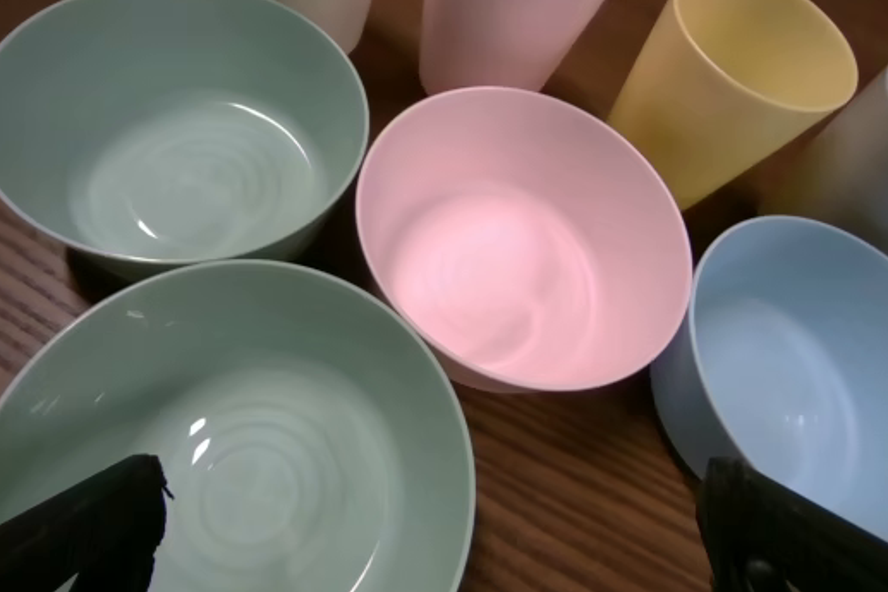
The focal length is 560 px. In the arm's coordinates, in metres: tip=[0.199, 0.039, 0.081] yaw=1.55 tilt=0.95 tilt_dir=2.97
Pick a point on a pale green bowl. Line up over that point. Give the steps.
Pale green bowl: at (241, 369)
Spot straight below the gripper: (369, 524)
Error right in the picture ≈ -0.047 m
Error up in the picture ≈ 0.048 m
Picture right, in the arm's axes = (cos(yaw), sin(yaw)) = (cos(1.55), sin(1.55)) = (0.021, 1.000)
Picture up, in the arm's axes = (-sin(yaw), cos(yaw)) = (-1.000, 0.021)
Move = error right × picture right + error up × picture up = -0.047 × (0.021, 1.000) + 0.048 × (-1.000, 0.021) = (-0.049, -0.046) m
Goal = tip + move = (0.199, 0.039) + (-0.049, -0.046) = (0.150, -0.007) m
Distance to move = √((-0.049)² + (-0.046)²) = 0.067 m
Lined up before moving (within 0.02 m)? 0.067 ≥ 0.02, so no
